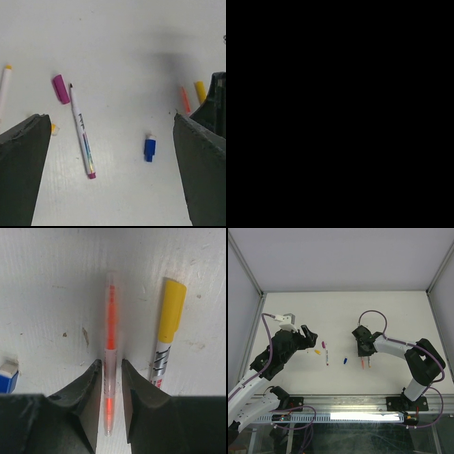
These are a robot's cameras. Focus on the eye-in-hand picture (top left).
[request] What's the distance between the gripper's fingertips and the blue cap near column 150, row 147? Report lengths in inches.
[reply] 10.6
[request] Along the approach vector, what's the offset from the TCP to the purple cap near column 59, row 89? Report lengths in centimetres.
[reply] 15.5
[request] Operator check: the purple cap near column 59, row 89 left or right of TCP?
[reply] left
